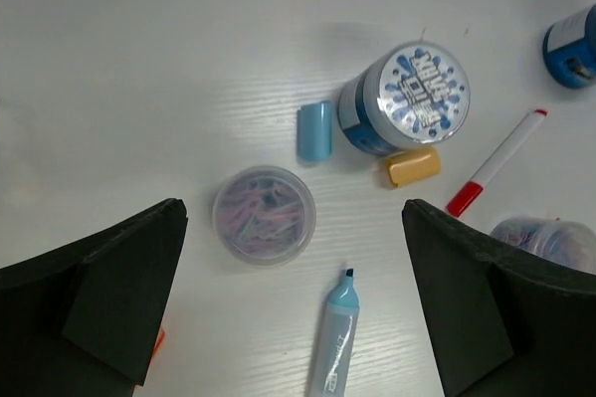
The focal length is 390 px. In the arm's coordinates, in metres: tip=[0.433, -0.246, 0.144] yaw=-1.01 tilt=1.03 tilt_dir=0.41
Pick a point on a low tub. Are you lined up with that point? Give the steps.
Low tub: pixel (264, 215)
Where the gripper would land, going straight down: (266, 208)
Gap right in the picture ~ 0.000 m
Gap up in the picture ~ -0.004 m
Picture right, in the arm's axes = (cos(yaw), sin(yaw)) = (cos(-1.01), sin(-1.01)) = (0.532, -0.847)
Picture up, in the arm's axes = (-sin(yaw), cos(yaw)) = (0.847, 0.532)
Move = gap right * picture right + gap up * picture up = 0.000 * (0.532, -0.847) + (-0.004) * (0.847, 0.532) = (-0.003, -0.002) m
Target = tip + move = (0.433, -0.246) + (-0.003, -0.002) = (0.430, -0.248) m
Length of the move = sqrt((-0.003)**2 + (-0.002)**2) = 0.004 m
Lined up (within 0.02 m)? 0.004 < 0.02, so yes
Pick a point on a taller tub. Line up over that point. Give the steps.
Taller tub: pixel (410, 99)
Where the gripper would land, going straight down: (266, 208)
Gap right in the picture ~ 0.082 m
Gap up in the picture ~ 0.063 m
Picture right, in the arm's axes = (cos(yaw), sin(yaw)) = (cos(-1.01), sin(-1.01)) = (0.532, -0.847)
Picture up, in the arm's axes = (-sin(yaw), cos(yaw)) = (0.847, 0.532)
Move = gap right * picture right + gap up * picture up = 0.082 * (0.532, -0.847) + 0.063 * (0.847, 0.532) = (0.097, -0.036) m
Target = tip + move = (0.433, -0.246) + (0.097, -0.036) = (0.530, -0.282) m
Length of the move = sqrt(0.097**2 + (-0.036)**2) = 0.103 m
Lined up to begin with (within 0.02 m)? 0.103 >= 0.02, so no
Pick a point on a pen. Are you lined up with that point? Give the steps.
Pen: pixel (496, 163)
Where the gripper would land, going straight down: (266, 208)
Gap right in the picture ~ 0.196 m
Gap up in the picture ~ 0.035 m
Picture right, in the arm's axes = (cos(yaw), sin(yaw)) = (cos(-1.01), sin(-1.01)) = (0.532, -0.847)
Picture up, in the arm's axes = (-sin(yaw), cos(yaw)) = (0.847, 0.532)
Move = gap right * picture right + gap up * picture up = 0.196 * (0.532, -0.847) + 0.035 * (0.847, 0.532) = (0.134, -0.147) m
Target = tip + move = (0.433, -0.246) + (0.134, -0.147) = (0.567, -0.393) m
Length of the move = sqrt(0.134**2 + (-0.147)**2) = 0.199 m
Lined up (within 0.02 m)? 0.199 >= 0.02, so no
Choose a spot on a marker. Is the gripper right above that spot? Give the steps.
Marker: pixel (335, 332)
Where the gripper would land, going straight down: (266, 208)
Gap right in the picture ~ 0.055 m
Gap up in the picture ~ -0.085 m
Picture right, in the arm's axes = (cos(yaw), sin(yaw)) = (cos(-1.01), sin(-1.01)) = (0.532, -0.847)
Picture up, in the arm's axes = (-sin(yaw), cos(yaw)) = (0.847, 0.532)
Move = gap right * picture right + gap up * picture up = 0.055 * (0.532, -0.847) + (-0.085) * (0.847, 0.532) = (-0.043, -0.092) m
Target = tip + move = (0.433, -0.246) + (-0.043, -0.092) = (0.390, -0.338) m
Length of the move = sqrt((-0.043)**2 + (-0.092)**2) = 0.102 m
Lined up (within 0.02 m)? 0.102 >= 0.02, so no
